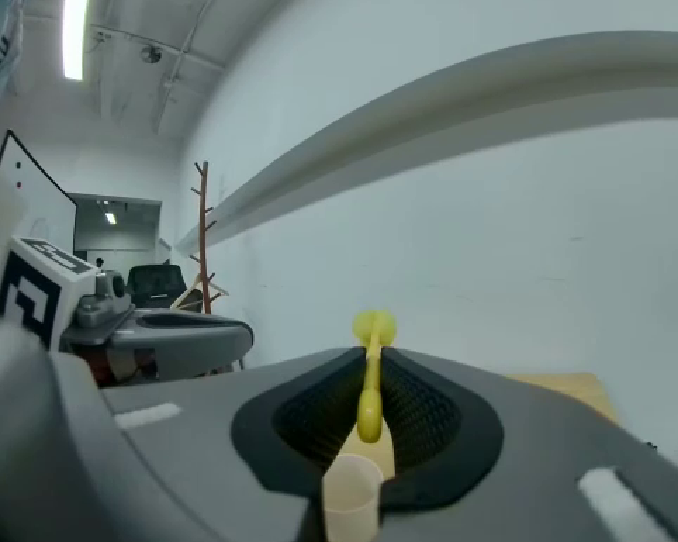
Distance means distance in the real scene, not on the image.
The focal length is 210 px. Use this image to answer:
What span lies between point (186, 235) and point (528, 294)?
8.380ft

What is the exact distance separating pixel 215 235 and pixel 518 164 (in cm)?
194.4

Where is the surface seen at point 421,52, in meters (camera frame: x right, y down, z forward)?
(0.181, -0.527, 0.331)

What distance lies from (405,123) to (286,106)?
503mm

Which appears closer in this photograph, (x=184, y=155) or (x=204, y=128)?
(x=204, y=128)

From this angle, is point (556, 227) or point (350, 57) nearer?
point (556, 227)

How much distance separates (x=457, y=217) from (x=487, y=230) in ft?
0.27

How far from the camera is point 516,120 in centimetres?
32.8

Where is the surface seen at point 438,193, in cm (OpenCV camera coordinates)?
(26.2, -20.5, 50.0)

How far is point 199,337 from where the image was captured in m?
0.13

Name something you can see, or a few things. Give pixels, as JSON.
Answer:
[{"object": "brush", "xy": [373, 330]}]

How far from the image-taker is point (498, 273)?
0.43 metres

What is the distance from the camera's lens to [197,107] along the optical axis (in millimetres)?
1998

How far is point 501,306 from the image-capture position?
429mm

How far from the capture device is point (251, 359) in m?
1.42

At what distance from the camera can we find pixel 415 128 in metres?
0.51

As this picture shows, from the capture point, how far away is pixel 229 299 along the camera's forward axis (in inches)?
60.46

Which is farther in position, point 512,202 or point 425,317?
point 425,317
